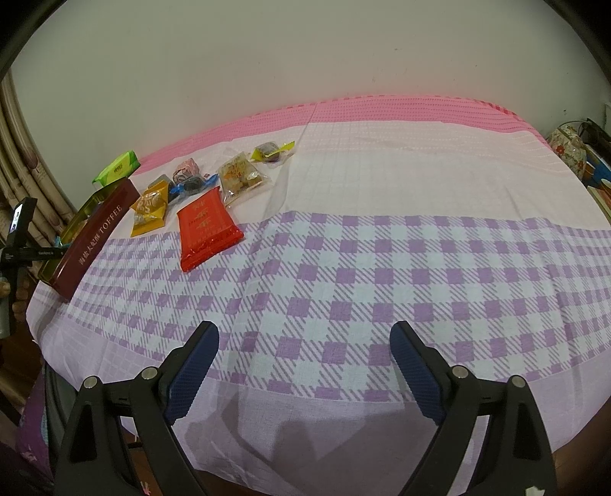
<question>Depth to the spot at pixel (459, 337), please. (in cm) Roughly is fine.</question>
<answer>Around 11 cm.</answer>
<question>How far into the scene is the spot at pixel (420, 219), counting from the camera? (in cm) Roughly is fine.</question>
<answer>Around 17 cm.</answer>
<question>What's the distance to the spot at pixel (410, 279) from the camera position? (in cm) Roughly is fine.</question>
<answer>Around 14 cm.</answer>
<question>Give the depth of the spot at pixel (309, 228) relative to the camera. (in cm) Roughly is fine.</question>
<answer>Around 19 cm.</answer>
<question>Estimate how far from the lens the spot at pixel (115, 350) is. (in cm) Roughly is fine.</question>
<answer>Around 15 cm.</answer>
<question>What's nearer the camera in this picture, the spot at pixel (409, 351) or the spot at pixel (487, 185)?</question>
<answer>The spot at pixel (409, 351).</answer>
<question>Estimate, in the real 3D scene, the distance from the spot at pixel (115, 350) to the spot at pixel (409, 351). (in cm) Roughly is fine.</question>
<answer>Around 22 cm.</answer>
